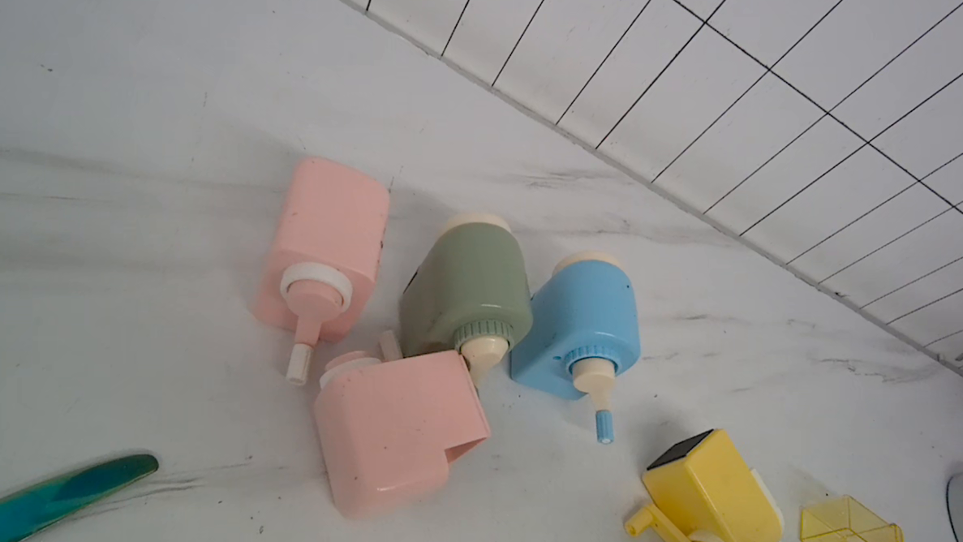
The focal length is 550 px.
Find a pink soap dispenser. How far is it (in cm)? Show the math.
Pixel: (321, 263)
Edge pixels: (287, 375), (353, 169)
Apparent span = sqrt((353 - 287)^2 + (375 - 169)^2) = 216 px
True span: about 10.9 cm
Depth = focal length * true span / apparent span = 550 * 10.9 / 216 = 27.8 cm
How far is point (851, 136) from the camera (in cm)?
52.0
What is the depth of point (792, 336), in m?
0.575
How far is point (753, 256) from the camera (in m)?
0.596
